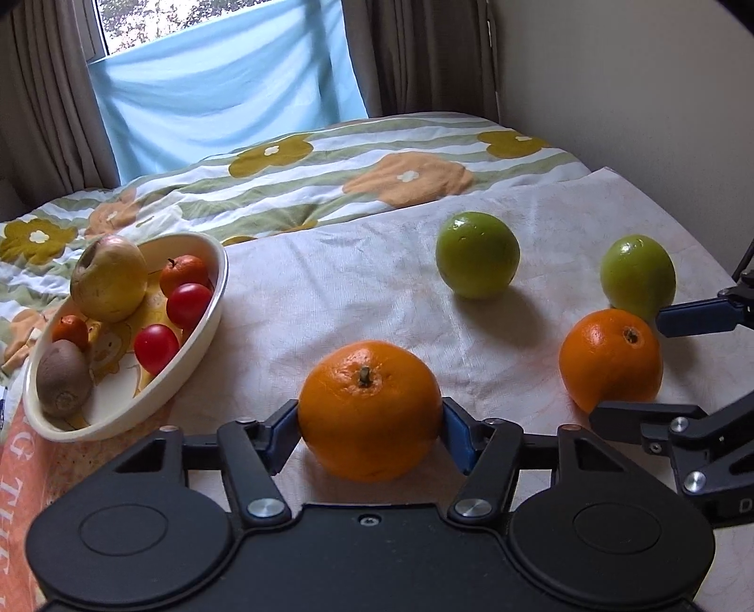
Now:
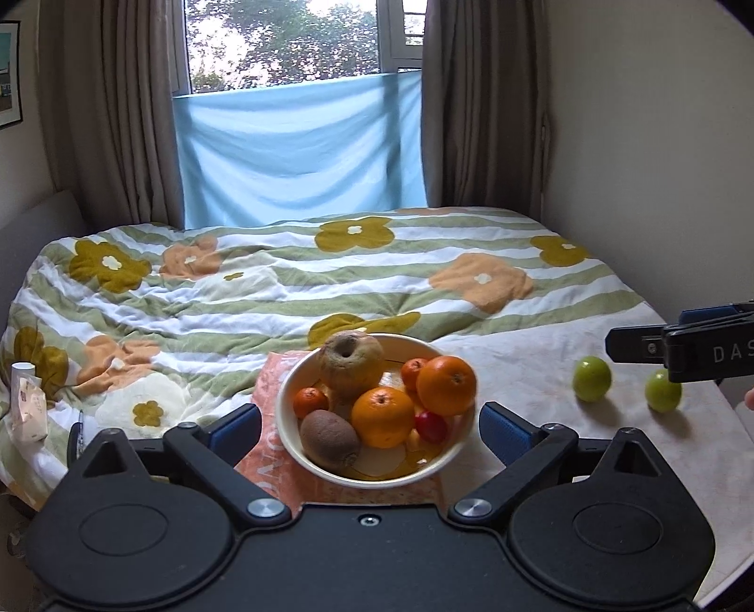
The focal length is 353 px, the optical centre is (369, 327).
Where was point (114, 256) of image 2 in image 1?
[41, 230]
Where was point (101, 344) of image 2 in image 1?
[25, 318]
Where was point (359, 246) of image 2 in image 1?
[272, 165]
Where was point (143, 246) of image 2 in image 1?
[73, 214]
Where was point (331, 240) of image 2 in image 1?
[246, 165]
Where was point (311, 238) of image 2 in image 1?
[225, 167]
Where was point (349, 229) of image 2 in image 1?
[266, 151]
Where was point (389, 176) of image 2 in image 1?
[323, 94]
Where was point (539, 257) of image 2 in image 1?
[485, 151]
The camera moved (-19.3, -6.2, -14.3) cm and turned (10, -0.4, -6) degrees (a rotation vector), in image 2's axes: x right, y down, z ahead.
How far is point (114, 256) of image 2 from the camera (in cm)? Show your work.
In image 1: (41, 230)
Lens distortion: too large to triangulate
Estimated depth ≈ 97.6 cm
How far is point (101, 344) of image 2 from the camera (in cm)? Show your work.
In image 1: (25, 318)
Lens distortion: too large to triangulate
Estimated depth ≈ 73.9 cm
